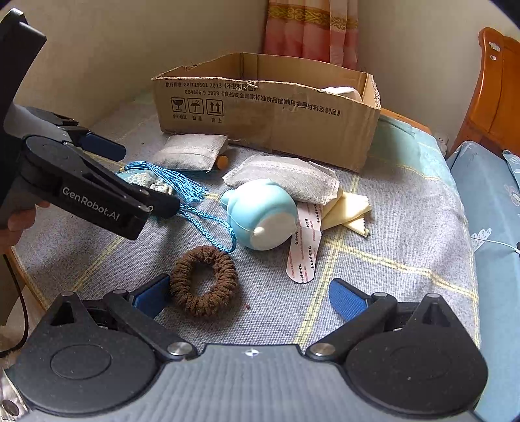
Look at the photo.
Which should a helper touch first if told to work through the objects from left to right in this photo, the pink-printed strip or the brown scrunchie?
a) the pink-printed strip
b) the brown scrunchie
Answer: b)
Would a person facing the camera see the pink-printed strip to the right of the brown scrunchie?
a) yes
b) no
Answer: b)
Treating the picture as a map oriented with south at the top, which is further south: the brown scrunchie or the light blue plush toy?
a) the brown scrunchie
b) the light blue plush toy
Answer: b)
